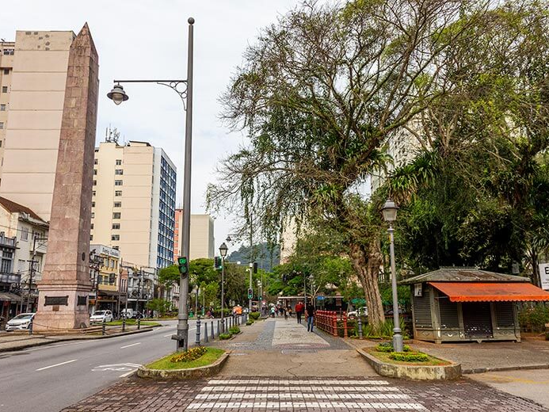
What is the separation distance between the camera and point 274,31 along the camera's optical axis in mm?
19098

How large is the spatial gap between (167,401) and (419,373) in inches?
230

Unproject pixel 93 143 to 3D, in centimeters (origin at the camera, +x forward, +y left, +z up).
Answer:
(3327, 1315, 457)

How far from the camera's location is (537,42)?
61.0 ft

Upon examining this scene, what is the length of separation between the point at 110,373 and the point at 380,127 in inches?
559

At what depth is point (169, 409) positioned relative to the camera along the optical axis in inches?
307

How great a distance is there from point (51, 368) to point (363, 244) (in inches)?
513

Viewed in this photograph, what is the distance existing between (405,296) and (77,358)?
79.4 feet

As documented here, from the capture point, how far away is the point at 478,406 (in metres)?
7.90

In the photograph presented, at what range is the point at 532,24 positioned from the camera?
17839mm

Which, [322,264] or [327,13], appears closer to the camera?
[327,13]

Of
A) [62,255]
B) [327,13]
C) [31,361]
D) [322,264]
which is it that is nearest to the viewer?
[31,361]

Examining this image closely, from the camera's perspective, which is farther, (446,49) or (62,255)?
(62,255)

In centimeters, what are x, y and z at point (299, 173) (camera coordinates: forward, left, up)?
(1962, -110, 142)

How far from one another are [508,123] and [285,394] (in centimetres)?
2605

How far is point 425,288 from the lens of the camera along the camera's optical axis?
64.9ft

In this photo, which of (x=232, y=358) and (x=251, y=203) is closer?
(x=232, y=358)

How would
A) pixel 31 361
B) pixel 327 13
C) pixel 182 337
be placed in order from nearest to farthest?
pixel 182 337 → pixel 31 361 → pixel 327 13

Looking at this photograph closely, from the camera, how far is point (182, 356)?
11539 millimetres

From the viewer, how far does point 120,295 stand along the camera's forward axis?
78.8 metres

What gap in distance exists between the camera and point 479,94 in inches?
689

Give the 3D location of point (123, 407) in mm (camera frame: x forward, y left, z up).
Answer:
(7935, 2605, -3495)

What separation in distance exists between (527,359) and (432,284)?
5413 mm
